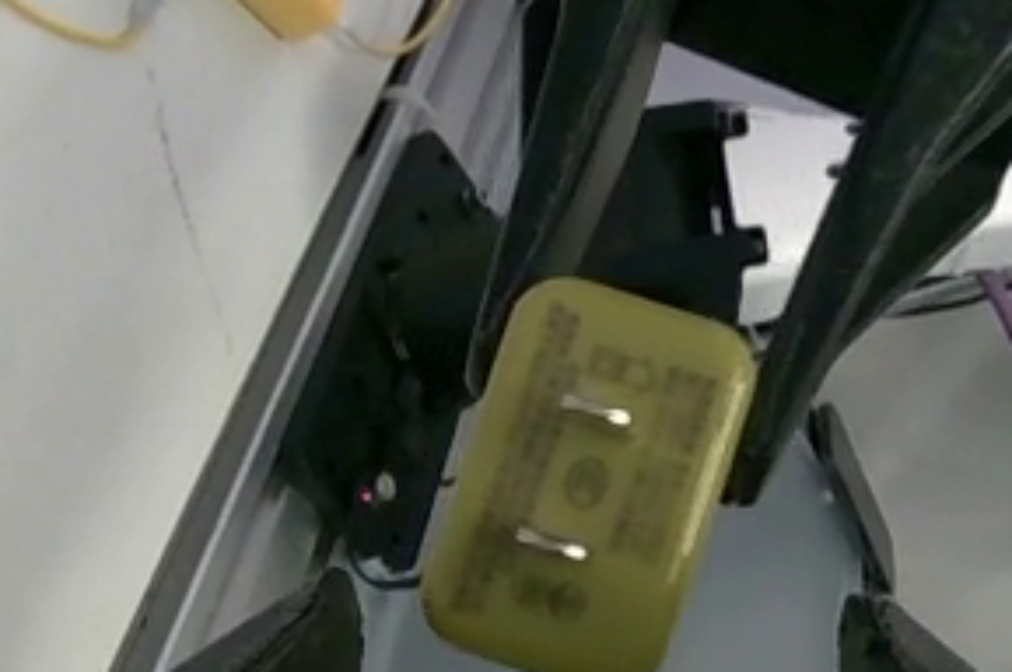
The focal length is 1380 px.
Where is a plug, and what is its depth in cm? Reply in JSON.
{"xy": [590, 530], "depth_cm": 13.9}
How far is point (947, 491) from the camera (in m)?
1.143
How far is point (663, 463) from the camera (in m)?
0.140
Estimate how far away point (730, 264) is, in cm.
45.0
